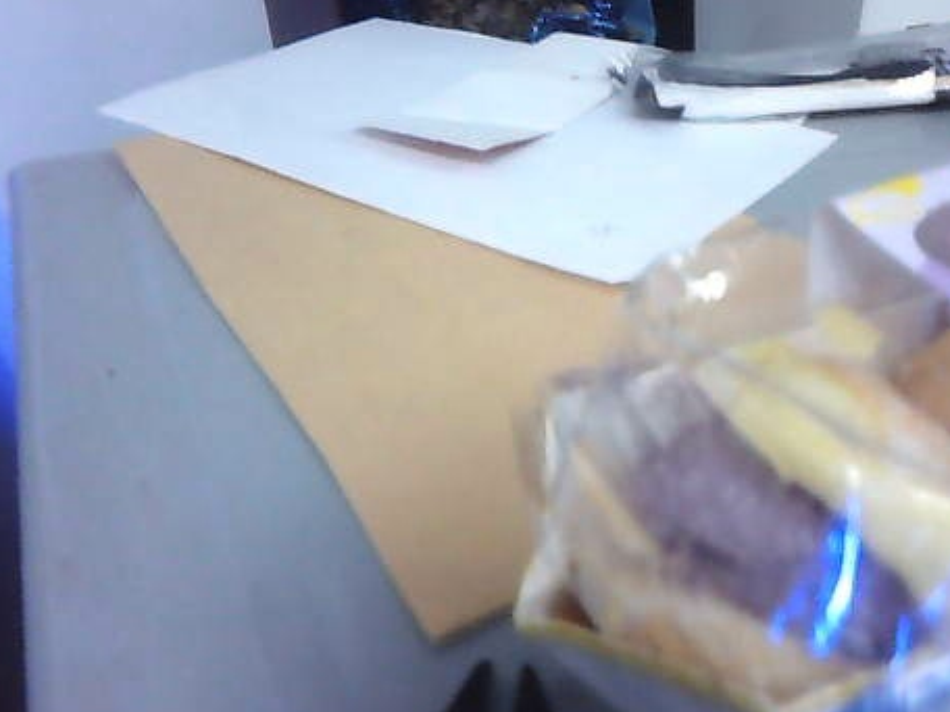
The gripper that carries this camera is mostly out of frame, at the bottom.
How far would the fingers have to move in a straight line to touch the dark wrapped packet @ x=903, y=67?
About 32.3 cm
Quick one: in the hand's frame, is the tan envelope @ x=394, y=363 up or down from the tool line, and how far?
Down: 3.7 cm
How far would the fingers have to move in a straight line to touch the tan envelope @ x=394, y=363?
About 12.7 cm
